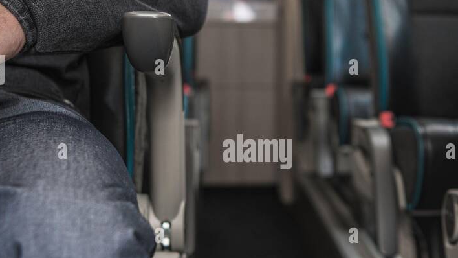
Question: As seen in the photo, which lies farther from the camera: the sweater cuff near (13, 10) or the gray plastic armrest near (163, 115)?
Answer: Looks like the gray plastic armrest.

